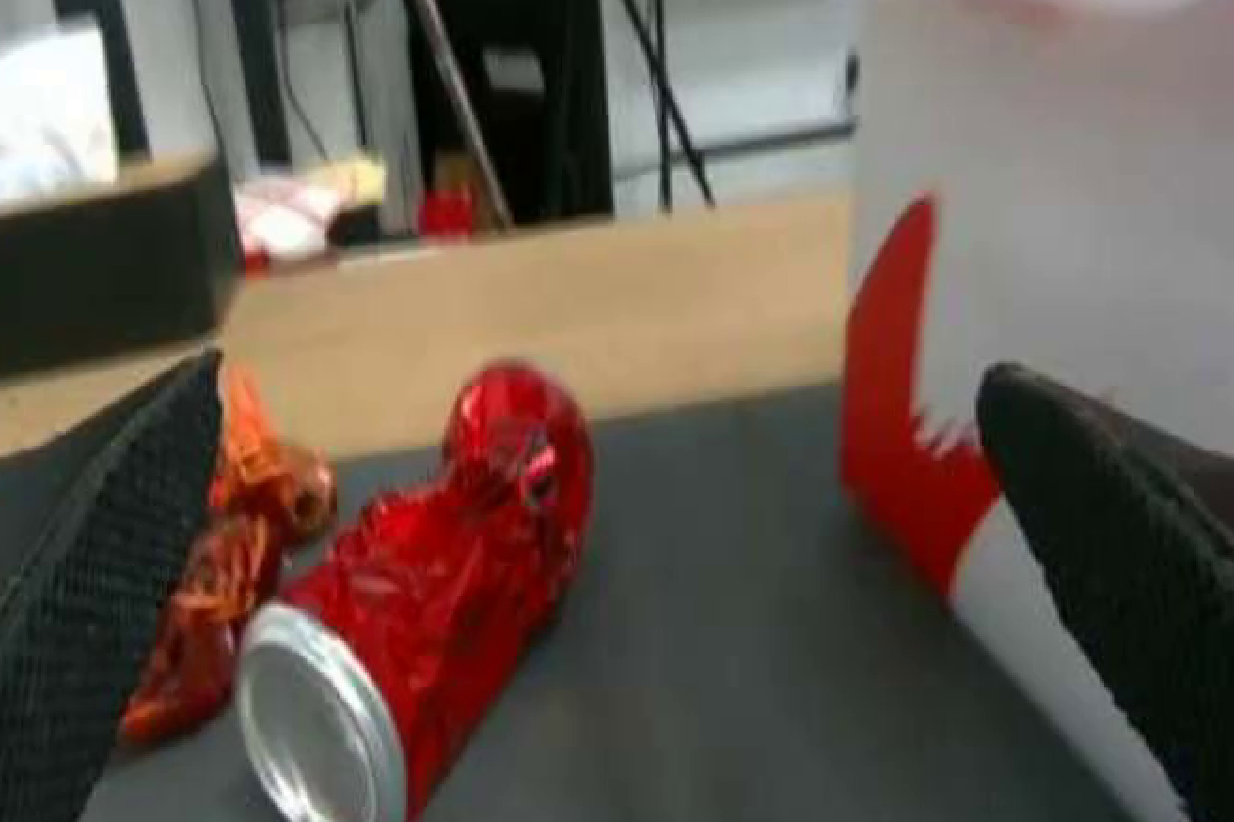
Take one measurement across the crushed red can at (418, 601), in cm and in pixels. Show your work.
True span ~ 6.3 cm
Edges: (332, 544), (516, 666)
Span in pixels = sqrt((516 - 332)**2 + (666 - 544)**2) = 221 px
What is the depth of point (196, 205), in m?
0.545
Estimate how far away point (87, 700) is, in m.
0.088
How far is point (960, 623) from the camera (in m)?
0.277
